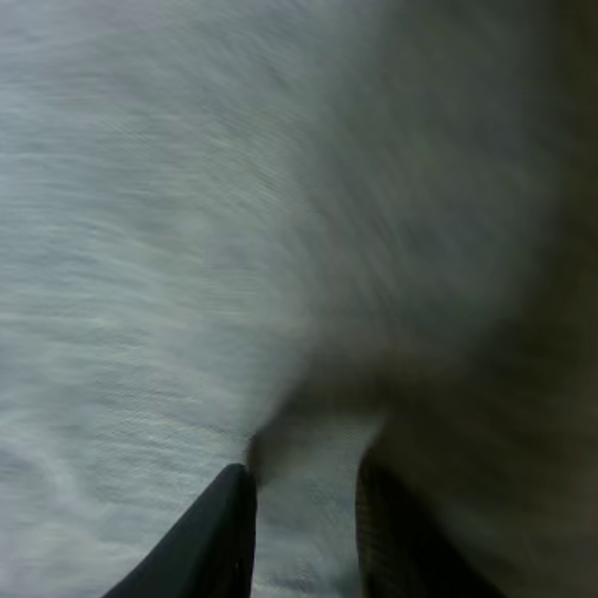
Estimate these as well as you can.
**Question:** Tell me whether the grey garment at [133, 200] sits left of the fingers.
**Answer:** yes

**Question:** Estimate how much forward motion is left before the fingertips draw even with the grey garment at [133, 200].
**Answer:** around 3.5 centimeters

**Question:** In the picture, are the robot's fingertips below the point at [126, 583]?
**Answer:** no

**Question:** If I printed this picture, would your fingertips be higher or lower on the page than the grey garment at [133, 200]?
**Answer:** lower

